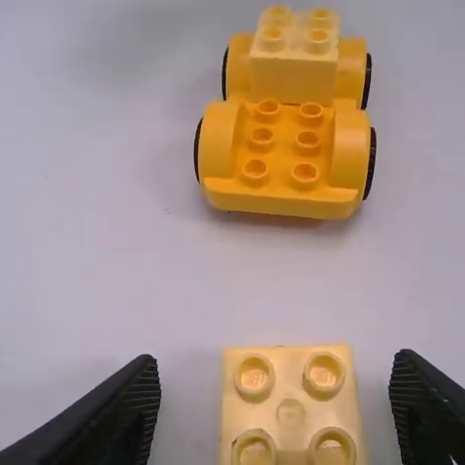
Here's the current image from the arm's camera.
Range to the paler yellow block at x=290, y=399?
a. 8.4 centimeters
b. 4.2 centimeters
a

Need the left-right offset of the paler yellow block at x=290, y=399 wrt the fingertips.
Right 0.3 centimeters

